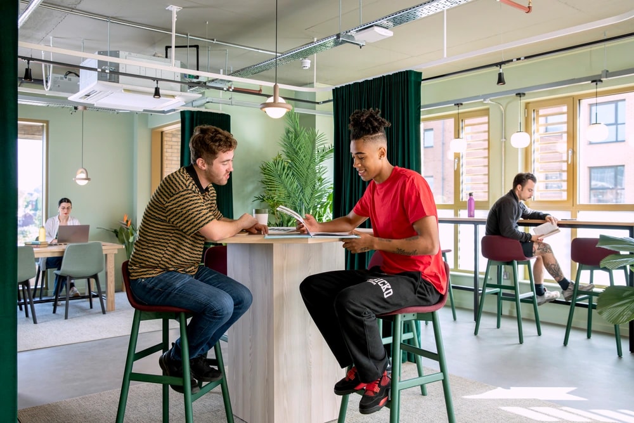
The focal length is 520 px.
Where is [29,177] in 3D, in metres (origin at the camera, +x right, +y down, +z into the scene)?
(-4.24, -0.51, 7.74)

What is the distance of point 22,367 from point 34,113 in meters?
4.71

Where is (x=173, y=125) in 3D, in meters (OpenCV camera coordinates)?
(-2.16, -1.30, 7.91)

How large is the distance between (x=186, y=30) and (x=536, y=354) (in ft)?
14.5

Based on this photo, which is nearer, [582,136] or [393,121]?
[393,121]

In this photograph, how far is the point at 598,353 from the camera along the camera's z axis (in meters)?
4.44

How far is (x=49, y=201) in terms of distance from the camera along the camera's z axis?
773 cm

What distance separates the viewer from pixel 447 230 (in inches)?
278

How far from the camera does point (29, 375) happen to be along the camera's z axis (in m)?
3.90

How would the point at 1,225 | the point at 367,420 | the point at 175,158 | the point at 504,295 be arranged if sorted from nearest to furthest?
the point at 1,225, the point at 367,420, the point at 504,295, the point at 175,158

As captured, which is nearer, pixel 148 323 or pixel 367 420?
pixel 367 420

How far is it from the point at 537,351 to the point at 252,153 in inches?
180

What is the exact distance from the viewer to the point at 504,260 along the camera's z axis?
501cm

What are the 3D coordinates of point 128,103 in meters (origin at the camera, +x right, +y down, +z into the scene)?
(-1.96, -1.12, 5.44)

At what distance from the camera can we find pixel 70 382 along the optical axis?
12.2ft

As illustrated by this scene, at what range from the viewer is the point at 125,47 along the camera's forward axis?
5801 mm

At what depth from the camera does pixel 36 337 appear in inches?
201

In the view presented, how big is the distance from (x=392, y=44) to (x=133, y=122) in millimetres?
4857

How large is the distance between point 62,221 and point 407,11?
5643 mm

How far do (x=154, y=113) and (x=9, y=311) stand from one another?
19.2 feet

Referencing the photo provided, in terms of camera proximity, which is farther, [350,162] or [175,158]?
[175,158]

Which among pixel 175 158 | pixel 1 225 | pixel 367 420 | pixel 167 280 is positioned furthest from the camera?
pixel 175 158

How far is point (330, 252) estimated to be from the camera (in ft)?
9.86
